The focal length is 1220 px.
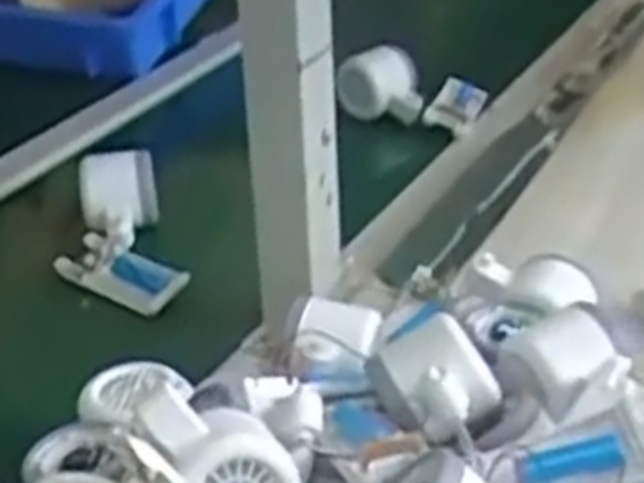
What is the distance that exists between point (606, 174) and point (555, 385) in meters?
0.427

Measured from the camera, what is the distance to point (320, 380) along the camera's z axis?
0.656 metres

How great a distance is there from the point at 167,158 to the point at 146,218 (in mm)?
292

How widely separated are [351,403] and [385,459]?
0.083 m

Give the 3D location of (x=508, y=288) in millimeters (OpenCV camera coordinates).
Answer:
(115, 29, 748)

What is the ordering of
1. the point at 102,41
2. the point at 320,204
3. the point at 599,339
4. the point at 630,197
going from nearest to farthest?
1. the point at 599,339
2. the point at 320,204
3. the point at 630,197
4. the point at 102,41

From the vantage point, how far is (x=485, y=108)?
1.078m

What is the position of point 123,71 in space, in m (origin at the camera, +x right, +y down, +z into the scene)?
(-0.193, -0.166, 1.203)

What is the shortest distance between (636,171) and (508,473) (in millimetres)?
512

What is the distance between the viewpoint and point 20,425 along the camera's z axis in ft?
4.180

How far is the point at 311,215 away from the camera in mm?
779

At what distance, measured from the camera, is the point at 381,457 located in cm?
55.2

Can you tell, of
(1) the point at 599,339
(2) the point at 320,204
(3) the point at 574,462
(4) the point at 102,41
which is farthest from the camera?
(4) the point at 102,41

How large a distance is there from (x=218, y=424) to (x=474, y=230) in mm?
493

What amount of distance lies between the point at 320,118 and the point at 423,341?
17.9cm

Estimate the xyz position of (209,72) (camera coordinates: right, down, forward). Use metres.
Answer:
(-0.109, -0.164, 1.198)

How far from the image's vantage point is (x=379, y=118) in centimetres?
114.1

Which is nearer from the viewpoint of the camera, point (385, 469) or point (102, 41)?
point (385, 469)

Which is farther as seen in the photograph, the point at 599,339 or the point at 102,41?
the point at 102,41

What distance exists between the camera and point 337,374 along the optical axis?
2.150 ft

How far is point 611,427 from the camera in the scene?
561mm

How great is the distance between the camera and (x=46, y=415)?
4.201 ft

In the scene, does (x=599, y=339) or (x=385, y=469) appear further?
(x=599, y=339)
